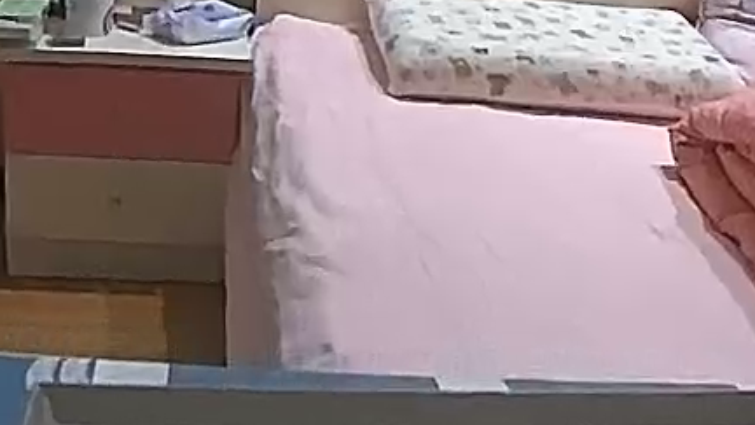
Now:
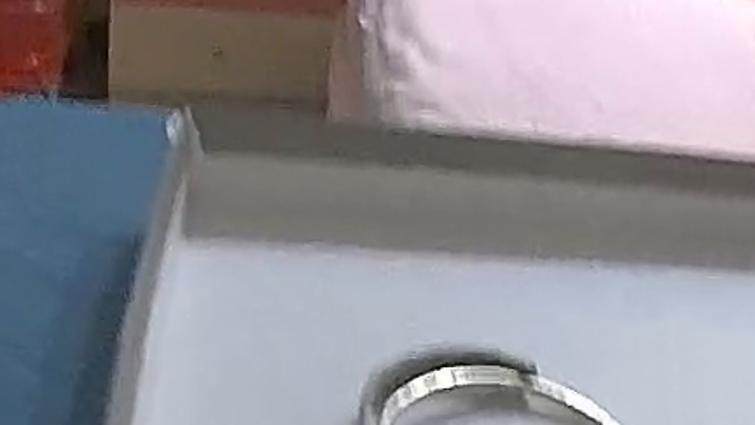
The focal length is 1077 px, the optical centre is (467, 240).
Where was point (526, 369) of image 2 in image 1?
out of view
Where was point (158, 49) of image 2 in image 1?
[53, 199]
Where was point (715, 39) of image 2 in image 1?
[612, 172]
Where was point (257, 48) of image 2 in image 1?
[154, 196]
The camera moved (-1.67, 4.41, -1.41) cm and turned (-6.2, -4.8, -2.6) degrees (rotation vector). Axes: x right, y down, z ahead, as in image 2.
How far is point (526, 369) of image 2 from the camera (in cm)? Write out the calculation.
Same point in image 1: out of view, so can't triangulate
Depth by eye ≈ 28.7 cm
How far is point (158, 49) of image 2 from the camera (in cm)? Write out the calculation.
Same point in image 1: (53, 199)
Lens distortion: too large to triangulate
Depth by eye ≈ 196.0 cm
